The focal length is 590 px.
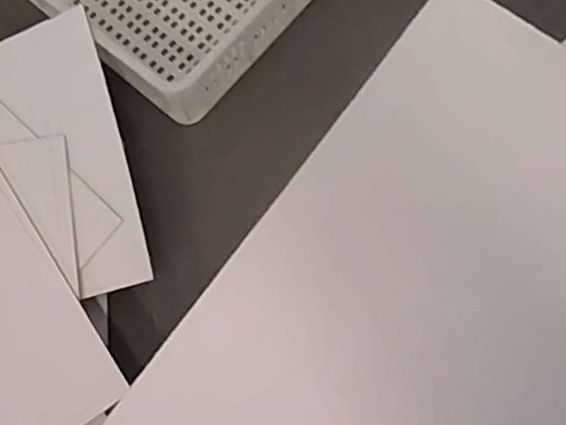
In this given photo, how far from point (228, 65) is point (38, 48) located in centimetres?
27.8

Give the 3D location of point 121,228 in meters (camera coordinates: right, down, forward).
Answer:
(-0.223, 0.020, 0.789)

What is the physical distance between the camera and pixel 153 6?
950mm

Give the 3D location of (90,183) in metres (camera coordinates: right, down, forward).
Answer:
(-0.271, -0.042, 0.801)

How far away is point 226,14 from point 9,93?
1.182 feet

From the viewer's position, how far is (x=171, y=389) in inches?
16.45

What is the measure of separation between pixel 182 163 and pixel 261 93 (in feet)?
0.56

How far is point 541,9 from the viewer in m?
1.06

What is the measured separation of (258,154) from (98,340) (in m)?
0.37

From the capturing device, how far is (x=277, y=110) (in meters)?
0.95

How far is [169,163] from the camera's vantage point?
90.7 cm

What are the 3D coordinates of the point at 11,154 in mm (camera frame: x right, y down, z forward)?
(-394, -86, 818)

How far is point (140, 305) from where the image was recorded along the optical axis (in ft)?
2.88

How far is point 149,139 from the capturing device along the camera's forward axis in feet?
2.95

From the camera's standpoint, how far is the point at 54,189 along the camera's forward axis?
2.648 ft

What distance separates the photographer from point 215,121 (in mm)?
926
